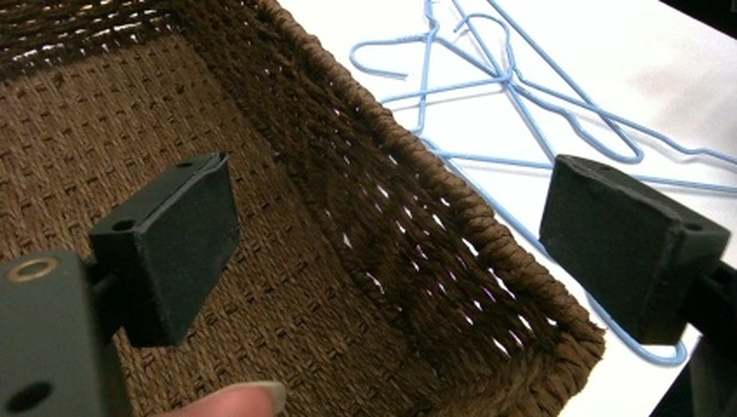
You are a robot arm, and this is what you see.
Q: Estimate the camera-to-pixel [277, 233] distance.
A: 23.3 cm
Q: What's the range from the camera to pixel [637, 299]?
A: 7.2 cm
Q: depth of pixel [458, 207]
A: 12.0 cm
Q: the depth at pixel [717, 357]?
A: 6.2 cm
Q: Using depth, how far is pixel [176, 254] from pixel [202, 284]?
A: 1.2 cm
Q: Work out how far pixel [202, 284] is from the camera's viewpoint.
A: 8.3 cm
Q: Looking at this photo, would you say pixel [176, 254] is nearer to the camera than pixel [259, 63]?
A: yes
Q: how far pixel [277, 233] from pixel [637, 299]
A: 19.4 cm
